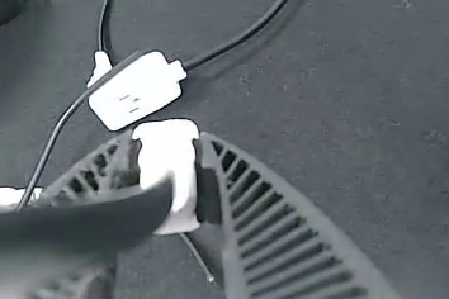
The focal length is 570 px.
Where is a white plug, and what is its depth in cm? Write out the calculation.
Pixel: (145, 88)
Edges: (99, 117), (179, 63)
Apparent size = sqrt((179 - 99)^2 + (117 - 63)^2) = 97 px
Physical size ≈ 5.6 cm
Depth = focal length * physical size / apparent size = 570 * 5.6 / 97 = 32.9 cm
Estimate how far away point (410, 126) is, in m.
0.269
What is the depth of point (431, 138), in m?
0.262
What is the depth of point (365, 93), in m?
0.289
